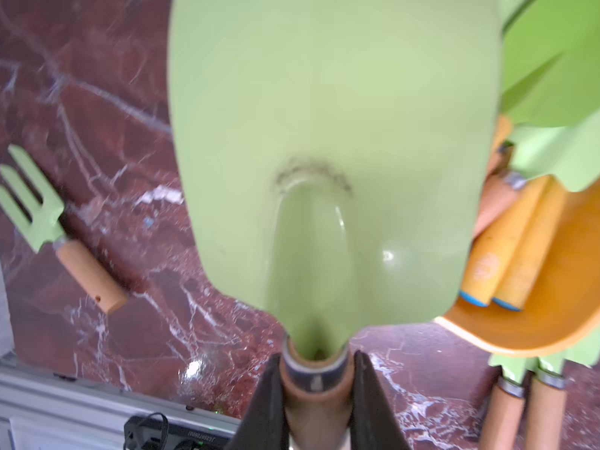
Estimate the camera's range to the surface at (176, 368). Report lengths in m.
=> Maybe 0.309 meters.
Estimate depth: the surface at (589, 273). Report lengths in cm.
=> Maybe 15.4 centimeters.
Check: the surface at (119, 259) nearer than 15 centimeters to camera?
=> nope
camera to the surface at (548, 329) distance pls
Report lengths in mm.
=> About 157 millimeters.
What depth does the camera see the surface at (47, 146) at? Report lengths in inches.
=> The depth is 11.2 inches.
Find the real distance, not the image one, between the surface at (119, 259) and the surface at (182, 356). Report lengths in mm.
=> Roughly 124 millimeters.
